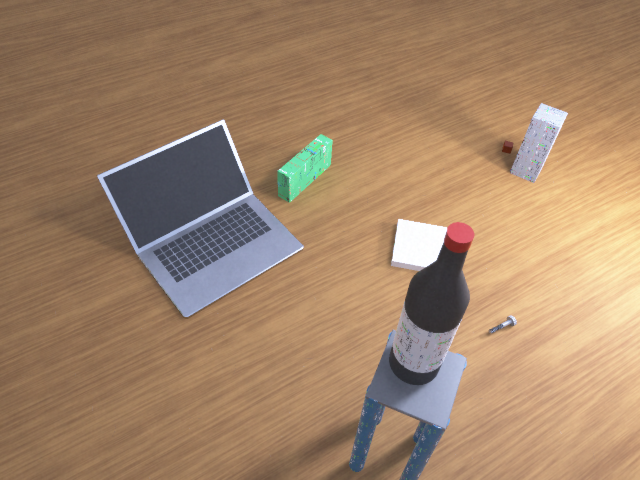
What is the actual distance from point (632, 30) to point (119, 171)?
6.176ft

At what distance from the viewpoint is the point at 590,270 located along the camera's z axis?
1.38 m

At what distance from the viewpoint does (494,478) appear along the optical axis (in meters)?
1.06

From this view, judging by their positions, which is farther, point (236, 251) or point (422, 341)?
point (236, 251)

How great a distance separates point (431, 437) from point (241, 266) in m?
0.65

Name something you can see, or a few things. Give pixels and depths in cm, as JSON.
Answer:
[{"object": "laptop", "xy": [197, 219], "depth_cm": 141.2}]

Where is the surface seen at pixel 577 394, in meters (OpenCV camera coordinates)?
(0.529, 0.317, 1.178)

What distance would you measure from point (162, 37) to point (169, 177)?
2.669ft

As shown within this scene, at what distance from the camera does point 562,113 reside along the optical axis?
144.9 centimetres

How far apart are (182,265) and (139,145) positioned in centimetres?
45.9

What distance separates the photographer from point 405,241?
54.71 inches

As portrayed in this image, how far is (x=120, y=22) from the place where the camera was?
1988 millimetres

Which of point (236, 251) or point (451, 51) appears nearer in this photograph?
point (236, 251)

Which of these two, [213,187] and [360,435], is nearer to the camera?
[360,435]

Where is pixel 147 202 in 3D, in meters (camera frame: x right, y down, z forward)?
(-0.402, -0.087, 1.337)

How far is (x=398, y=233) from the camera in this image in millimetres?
1405

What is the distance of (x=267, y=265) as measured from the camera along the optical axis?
1339 millimetres

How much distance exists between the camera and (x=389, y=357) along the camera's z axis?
85.6cm
